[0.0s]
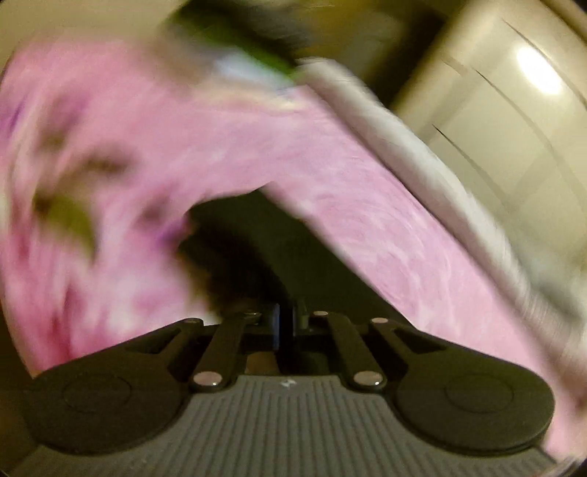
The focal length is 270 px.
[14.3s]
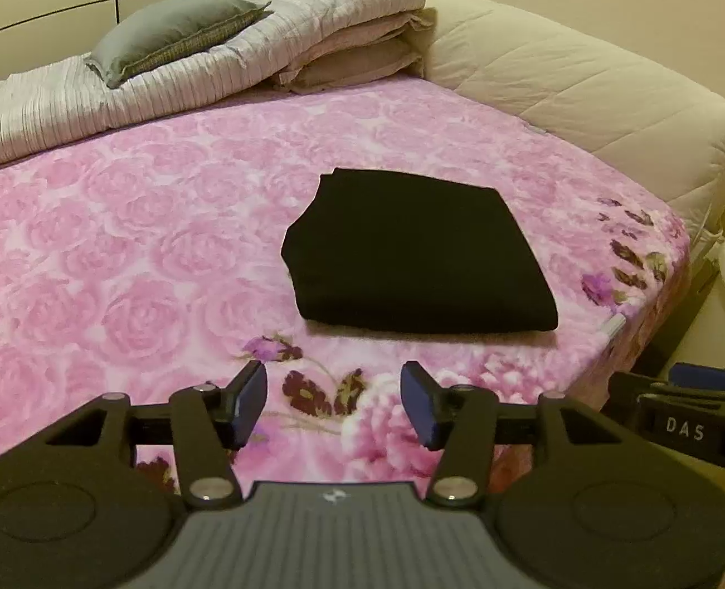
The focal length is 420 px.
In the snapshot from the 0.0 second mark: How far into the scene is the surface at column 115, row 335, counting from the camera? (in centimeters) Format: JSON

{"answer_cm": 12.5}

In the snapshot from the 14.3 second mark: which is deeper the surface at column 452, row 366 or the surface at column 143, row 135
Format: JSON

{"answer": "surface at column 143, row 135"}

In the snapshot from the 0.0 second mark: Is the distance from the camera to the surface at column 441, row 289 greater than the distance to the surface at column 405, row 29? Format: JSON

{"answer": false}

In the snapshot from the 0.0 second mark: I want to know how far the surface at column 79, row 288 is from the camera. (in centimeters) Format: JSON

{"answer_cm": 12.7}

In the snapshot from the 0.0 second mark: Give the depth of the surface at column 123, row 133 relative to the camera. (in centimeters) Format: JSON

{"answer_cm": 23.8}

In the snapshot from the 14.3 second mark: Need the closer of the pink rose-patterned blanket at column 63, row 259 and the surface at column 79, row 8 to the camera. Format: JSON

{"answer": "pink rose-patterned blanket at column 63, row 259"}

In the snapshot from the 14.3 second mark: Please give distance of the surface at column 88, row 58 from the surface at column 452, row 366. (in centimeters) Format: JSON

{"answer_cm": 124.8}

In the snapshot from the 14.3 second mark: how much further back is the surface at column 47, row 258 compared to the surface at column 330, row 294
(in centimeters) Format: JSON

{"answer_cm": 6.0}

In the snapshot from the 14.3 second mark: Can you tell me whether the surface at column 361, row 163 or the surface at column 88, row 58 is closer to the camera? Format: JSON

{"answer": "surface at column 361, row 163"}

